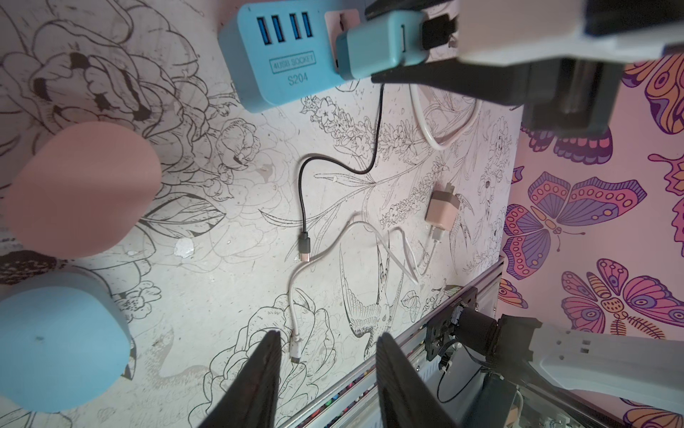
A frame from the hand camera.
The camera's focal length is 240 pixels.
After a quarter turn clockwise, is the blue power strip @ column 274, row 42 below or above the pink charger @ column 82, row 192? below
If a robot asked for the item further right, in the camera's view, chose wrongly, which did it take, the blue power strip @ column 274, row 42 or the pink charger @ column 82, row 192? the pink charger
